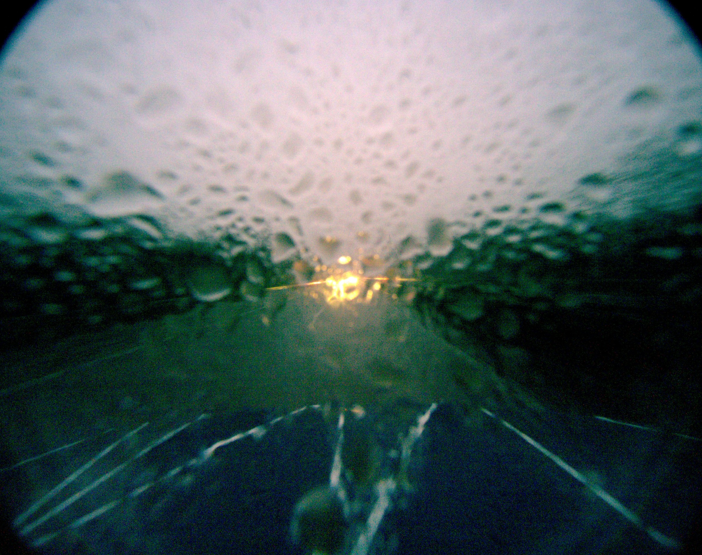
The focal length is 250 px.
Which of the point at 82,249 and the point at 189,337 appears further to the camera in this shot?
the point at 82,249

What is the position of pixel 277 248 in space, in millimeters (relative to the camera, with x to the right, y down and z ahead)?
(-18826, -7899, 61880)

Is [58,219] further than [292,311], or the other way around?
[58,219]

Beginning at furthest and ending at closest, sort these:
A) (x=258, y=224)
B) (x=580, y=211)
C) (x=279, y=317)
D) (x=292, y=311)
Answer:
(x=258, y=224)
(x=580, y=211)
(x=292, y=311)
(x=279, y=317)

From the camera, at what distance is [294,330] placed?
8.07m

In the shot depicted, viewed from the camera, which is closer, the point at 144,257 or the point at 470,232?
the point at 144,257

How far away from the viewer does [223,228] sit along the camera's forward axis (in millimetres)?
56732

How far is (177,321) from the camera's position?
11.2 metres

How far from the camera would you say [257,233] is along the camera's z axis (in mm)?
59979

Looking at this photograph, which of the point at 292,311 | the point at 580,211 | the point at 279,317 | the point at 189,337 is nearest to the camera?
the point at 189,337

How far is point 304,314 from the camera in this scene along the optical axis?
11566mm

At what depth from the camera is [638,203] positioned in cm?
3013

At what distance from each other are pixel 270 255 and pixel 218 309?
45745mm

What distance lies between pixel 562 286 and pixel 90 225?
143 ft

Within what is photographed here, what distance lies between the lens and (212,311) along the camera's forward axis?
1461cm

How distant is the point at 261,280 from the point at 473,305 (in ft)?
194

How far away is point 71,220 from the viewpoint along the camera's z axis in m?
22.8

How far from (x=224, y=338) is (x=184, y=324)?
4084mm

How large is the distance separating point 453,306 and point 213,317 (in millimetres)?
11103

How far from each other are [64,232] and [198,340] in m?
27.3

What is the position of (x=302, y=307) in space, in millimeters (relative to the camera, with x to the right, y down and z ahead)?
(-3045, 1630, 14985)

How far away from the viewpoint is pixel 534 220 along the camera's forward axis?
1937 inches

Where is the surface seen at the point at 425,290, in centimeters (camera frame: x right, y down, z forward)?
(412, 57, 1397)
